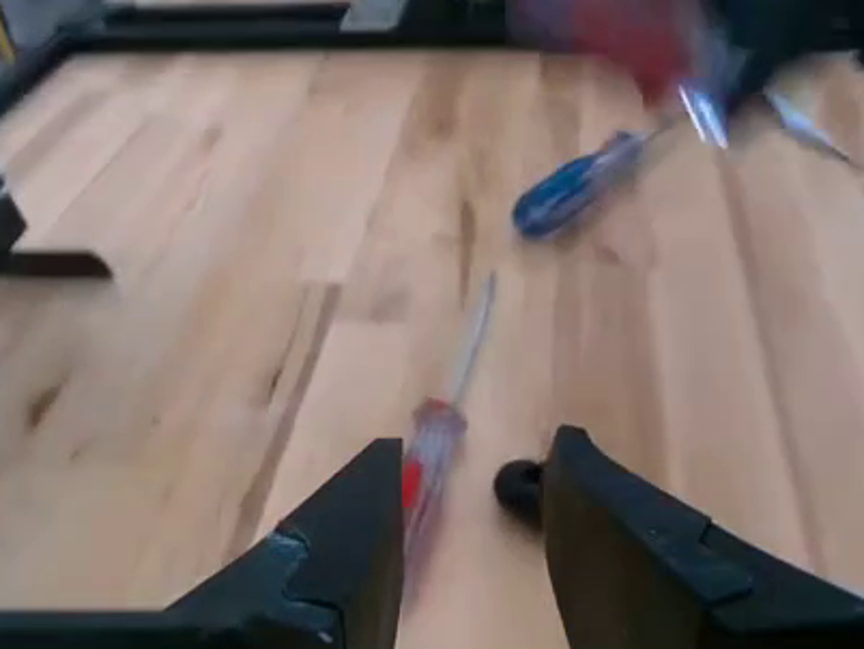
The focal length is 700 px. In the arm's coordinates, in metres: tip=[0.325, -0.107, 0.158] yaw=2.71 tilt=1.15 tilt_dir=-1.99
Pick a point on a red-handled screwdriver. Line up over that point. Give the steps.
Red-handled screwdriver: pixel (435, 441)
Spot straight below the gripper: below the image
Offset right in the image ≈ -0.005 m
Offset up in the image ≈ 0.125 m
Image right, in the arm's axes = (cos(yaw), sin(yaw)) = (cos(2.71), sin(2.71)) = (-0.908, 0.418)
Image up, in the arm's axes = (-sin(yaw), cos(yaw)) = (-0.418, -0.908)
Move = offset right · image right + offset up · image up = -0.005 · (-0.908, 0.418) + 0.125 · (-0.418, -0.908) = (-0.048, -0.116) m
New position = tip + move = (0.325, -0.107) + (-0.048, -0.116) = (0.277, -0.223) m
Distance to move = √((-0.048)² + (-0.116)²) = 0.126 m
Lined up before the move (within 0.02 m)? 0.126 ≥ 0.02, so no
